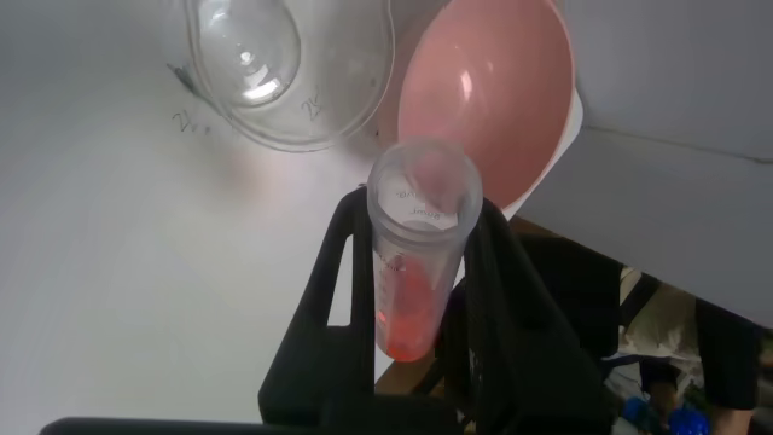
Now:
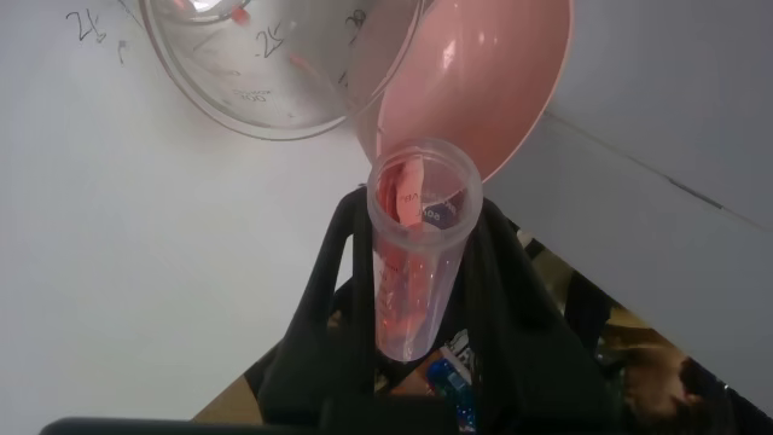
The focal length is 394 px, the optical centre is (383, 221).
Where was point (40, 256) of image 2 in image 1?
[164, 300]
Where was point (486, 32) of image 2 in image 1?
[492, 60]
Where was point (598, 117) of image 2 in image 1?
[646, 116]
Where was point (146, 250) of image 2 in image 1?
[240, 293]
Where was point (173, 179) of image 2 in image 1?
[254, 229]
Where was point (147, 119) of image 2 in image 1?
[230, 181]
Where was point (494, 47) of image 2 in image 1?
[506, 72]
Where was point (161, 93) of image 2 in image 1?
[238, 161]
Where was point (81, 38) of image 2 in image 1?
[183, 129]
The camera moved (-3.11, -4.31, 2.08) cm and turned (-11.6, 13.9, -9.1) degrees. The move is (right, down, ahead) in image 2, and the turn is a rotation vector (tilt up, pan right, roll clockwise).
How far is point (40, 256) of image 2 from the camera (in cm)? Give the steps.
Same point in image 1: (164, 300)
Lens distortion: small
Corrected for the turn = (164, 300) rotated by (11.6, -13.9, 9.1) degrees = (15, 176)
Disparity in y = 176 - 256 = -80 px
Pixels from centre = 176 - 221 = -45 px
Depth = (focal length · move down - pixels from centre · move ahead) / disparity = (394 · (-4.31) - (-45) · 2.08) / (-80) = (-1698.14 - (-93.6)) / (-80) = -1604.54 / (-80) = 20.1 cm
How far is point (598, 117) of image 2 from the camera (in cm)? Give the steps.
Same point in image 1: (646, 116)
Lens distortion: small
Corrected for the turn = (646, 116) rotated by (11.6, -13.9, 9.1) degrees = (554, 79)
Disparity in x = 554 - 598 = -44 px
Pixels from centre = 554 - 383 = 171 px
Depth = (focal length · move right - pixels from centre · move ahead) / disparity = (394 · (-3.11) - 171 · 2.08) / (-44) = (-1225.34 - 355.68) / (-44) = -1581.02 / (-44) = 35.9 cm
